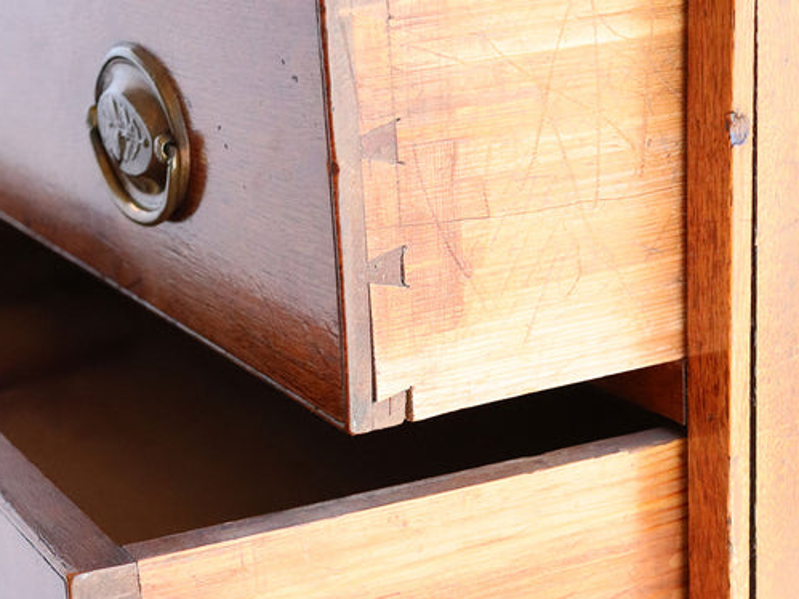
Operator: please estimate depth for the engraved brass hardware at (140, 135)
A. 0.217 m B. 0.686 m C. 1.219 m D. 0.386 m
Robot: B
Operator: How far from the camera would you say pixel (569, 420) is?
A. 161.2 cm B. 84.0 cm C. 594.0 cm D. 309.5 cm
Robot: B
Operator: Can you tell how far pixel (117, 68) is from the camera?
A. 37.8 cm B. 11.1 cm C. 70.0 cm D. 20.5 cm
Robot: C
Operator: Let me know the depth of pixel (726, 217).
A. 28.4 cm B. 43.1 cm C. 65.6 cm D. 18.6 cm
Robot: C
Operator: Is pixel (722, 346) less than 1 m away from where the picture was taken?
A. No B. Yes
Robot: B
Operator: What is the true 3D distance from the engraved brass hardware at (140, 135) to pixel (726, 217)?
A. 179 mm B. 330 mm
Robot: A
